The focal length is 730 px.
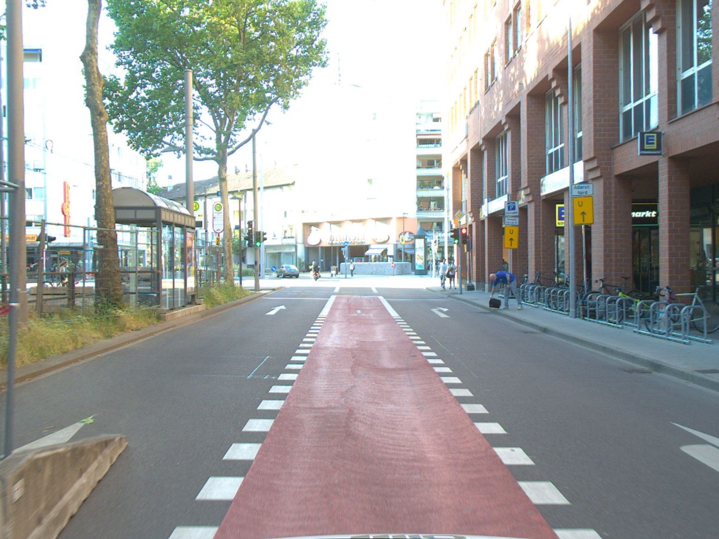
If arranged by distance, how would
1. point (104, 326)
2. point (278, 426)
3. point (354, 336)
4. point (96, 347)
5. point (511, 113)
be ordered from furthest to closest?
point (511, 113) → point (354, 336) → point (104, 326) → point (96, 347) → point (278, 426)

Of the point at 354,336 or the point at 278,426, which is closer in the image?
the point at 278,426

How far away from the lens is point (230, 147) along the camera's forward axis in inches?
1305

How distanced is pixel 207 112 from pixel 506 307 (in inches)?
838

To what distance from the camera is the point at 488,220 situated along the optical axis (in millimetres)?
36604

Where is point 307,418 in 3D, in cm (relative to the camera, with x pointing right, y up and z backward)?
(-51, -140, -719)

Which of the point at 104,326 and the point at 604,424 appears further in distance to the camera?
the point at 104,326

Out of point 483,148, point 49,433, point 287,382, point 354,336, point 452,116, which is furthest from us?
point 452,116

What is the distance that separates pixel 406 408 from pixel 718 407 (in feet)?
11.6

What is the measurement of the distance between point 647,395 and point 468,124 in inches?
1322

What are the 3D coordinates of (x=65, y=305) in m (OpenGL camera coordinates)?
(-6.51, -0.77, -16.19)

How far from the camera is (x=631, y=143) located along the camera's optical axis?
1825cm

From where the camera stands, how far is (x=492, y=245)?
36.6 metres

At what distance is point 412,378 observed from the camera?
9.97 metres

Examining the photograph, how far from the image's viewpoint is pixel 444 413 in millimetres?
7617

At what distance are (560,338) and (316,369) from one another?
23.9 feet

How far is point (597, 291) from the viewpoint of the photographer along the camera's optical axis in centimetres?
1911

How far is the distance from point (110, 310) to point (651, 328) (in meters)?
11.0

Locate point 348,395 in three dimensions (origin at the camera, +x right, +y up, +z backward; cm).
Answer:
(-13, -141, -855)

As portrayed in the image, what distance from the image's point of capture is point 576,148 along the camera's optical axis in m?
23.5

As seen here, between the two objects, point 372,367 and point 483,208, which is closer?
point 372,367

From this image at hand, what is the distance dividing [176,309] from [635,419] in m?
14.2

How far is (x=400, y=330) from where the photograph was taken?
676 inches
